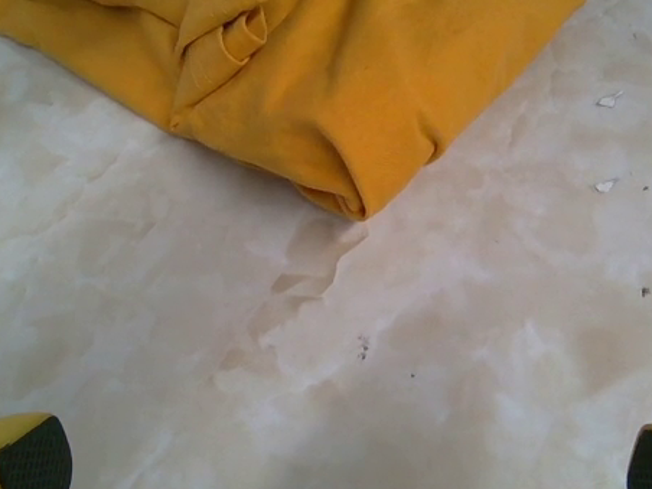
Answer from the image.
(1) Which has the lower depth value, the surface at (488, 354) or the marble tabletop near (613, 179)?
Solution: the surface at (488, 354)
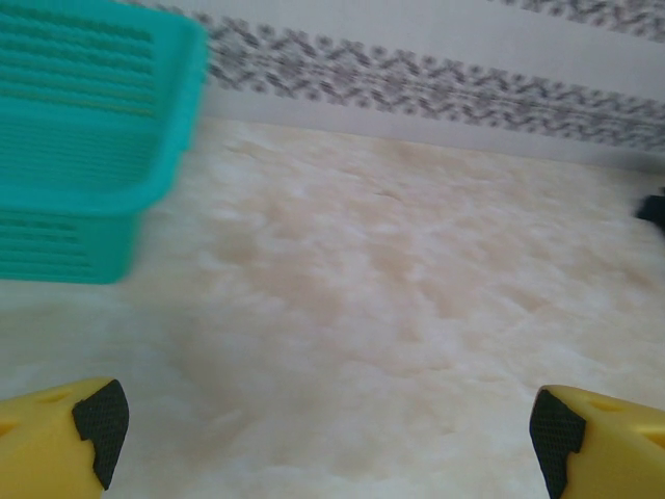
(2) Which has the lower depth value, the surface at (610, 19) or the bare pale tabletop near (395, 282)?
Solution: the bare pale tabletop near (395, 282)
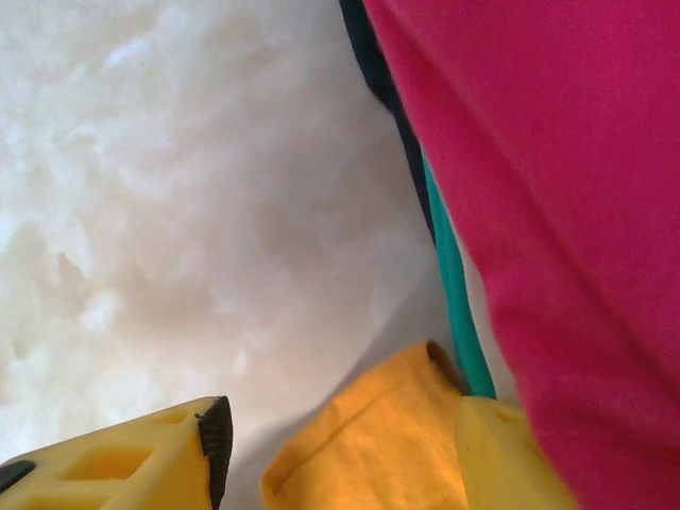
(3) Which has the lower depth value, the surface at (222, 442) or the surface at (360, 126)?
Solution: the surface at (222, 442)
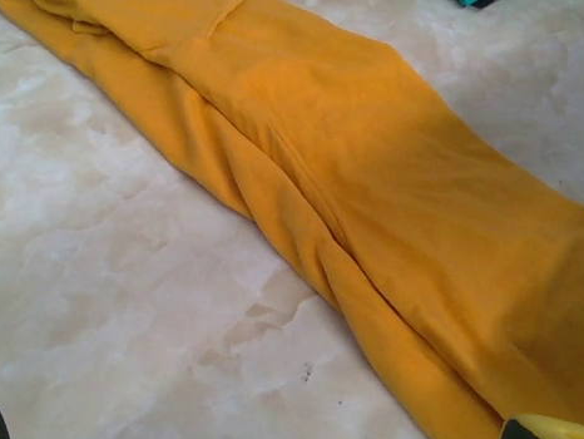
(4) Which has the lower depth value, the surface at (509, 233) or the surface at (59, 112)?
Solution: the surface at (509, 233)
